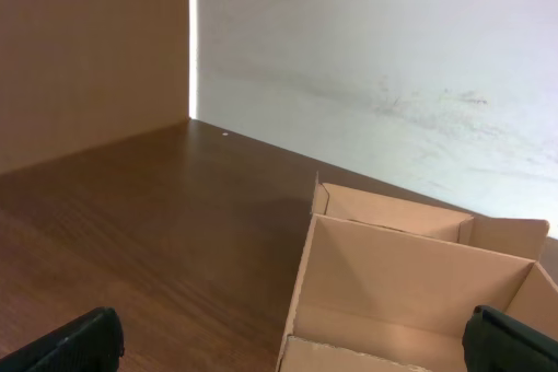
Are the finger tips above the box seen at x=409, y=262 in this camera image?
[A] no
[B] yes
A
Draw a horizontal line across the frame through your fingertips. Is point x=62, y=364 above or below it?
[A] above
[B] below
B
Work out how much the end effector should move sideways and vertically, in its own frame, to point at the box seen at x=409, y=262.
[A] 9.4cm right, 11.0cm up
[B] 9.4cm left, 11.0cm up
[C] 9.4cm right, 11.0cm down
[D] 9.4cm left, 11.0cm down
C
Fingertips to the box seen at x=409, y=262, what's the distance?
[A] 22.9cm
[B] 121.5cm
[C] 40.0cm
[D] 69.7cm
A
